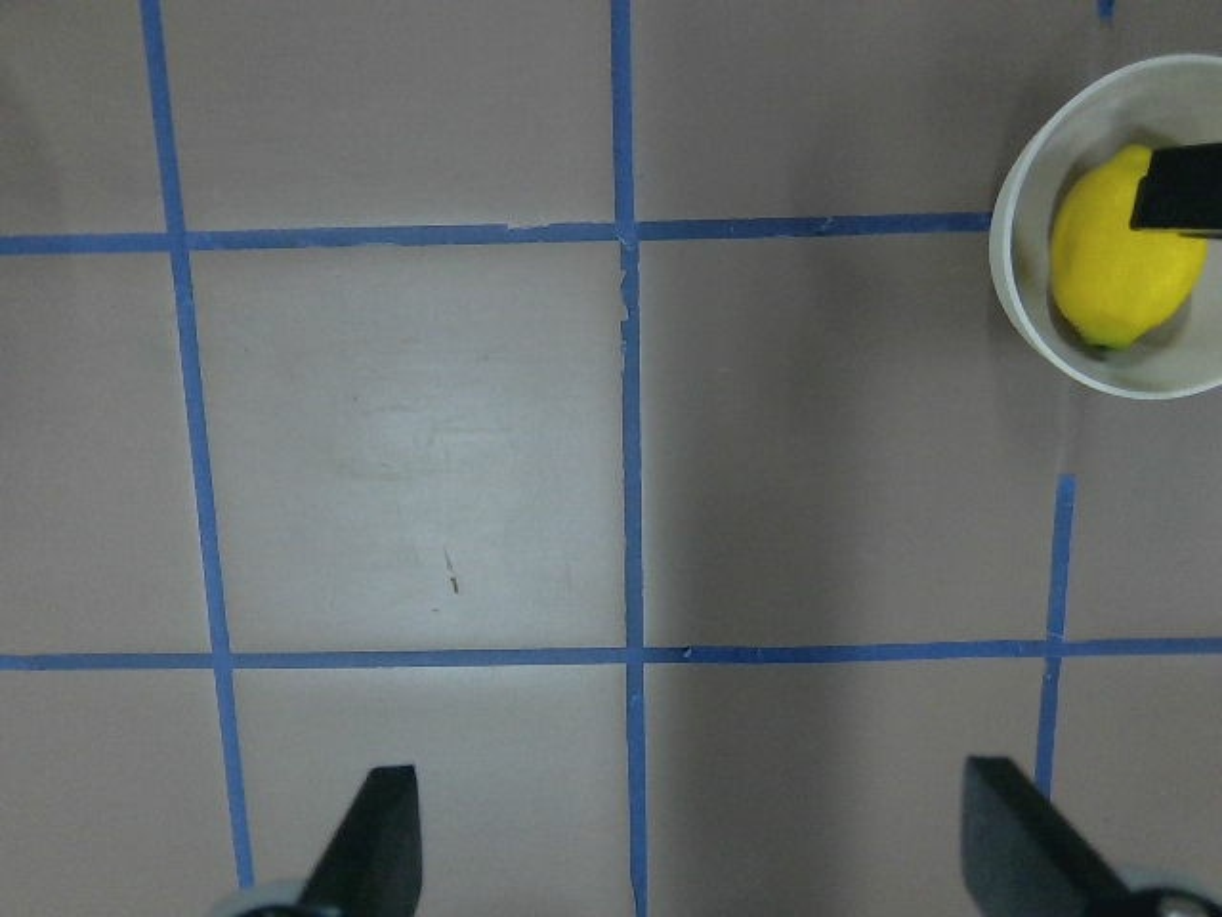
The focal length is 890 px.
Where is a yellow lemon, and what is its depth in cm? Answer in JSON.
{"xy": [1121, 281], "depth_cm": 41.4}
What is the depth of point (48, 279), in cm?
47.5
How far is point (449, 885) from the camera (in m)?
0.542
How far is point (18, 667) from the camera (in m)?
0.518
